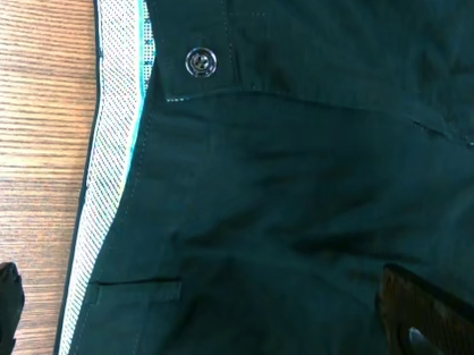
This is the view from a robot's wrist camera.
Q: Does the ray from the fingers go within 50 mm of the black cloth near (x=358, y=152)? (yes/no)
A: No.
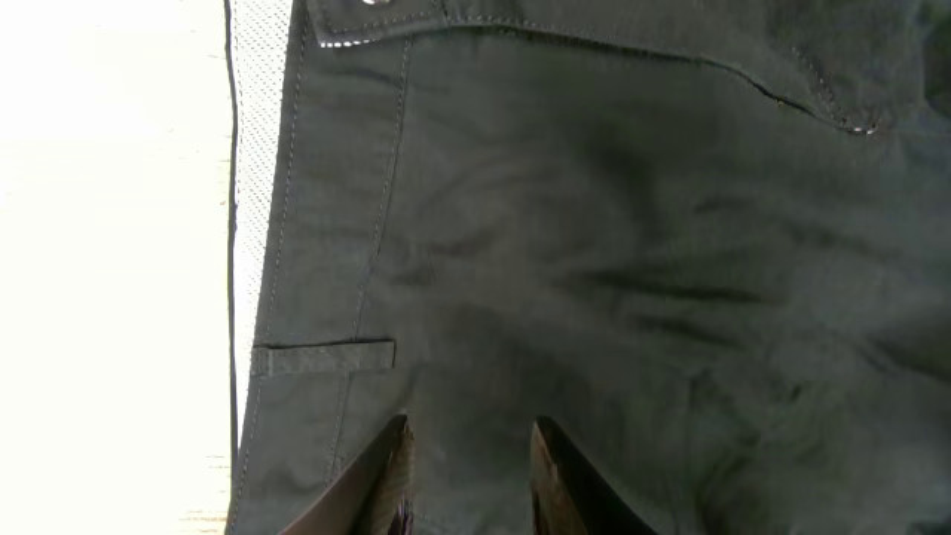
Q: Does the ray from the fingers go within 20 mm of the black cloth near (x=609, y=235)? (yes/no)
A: No.
